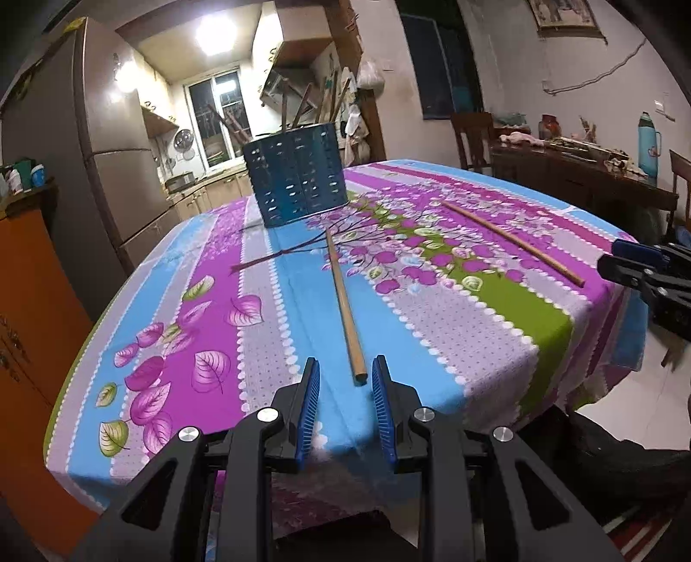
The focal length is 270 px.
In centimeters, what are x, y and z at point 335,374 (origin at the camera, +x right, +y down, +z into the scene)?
(-0.5, 4.6, 15.0)

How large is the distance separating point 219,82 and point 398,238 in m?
3.90

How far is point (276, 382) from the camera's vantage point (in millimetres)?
152

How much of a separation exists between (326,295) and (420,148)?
178.7cm

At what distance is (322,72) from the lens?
1676 mm

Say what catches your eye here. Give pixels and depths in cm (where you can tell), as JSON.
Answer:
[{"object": "orange cabinet", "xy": [30, 311]}, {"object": "blue perforated utensil holder", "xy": [296, 184], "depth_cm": 37.5}]

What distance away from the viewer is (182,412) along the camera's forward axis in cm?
13.9

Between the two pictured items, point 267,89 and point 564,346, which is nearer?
point 564,346

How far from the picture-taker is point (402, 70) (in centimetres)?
126.3

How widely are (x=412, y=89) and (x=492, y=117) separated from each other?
2.523 feet

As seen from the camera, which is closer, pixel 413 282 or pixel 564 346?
pixel 564 346

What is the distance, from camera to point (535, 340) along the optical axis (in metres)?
0.14

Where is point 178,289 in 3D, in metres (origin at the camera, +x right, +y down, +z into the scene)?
(-0.212, -0.006, 0.293)

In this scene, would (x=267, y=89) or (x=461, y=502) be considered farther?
(x=267, y=89)

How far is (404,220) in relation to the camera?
0.32 m

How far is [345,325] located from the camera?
0.18 meters

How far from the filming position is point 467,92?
1.60 meters

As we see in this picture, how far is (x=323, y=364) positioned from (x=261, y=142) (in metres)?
0.33
